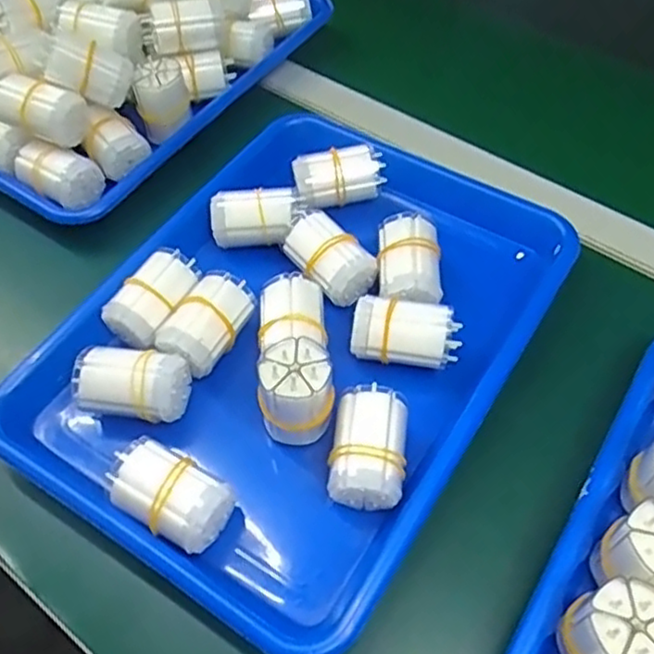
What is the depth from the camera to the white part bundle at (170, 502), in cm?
36.2
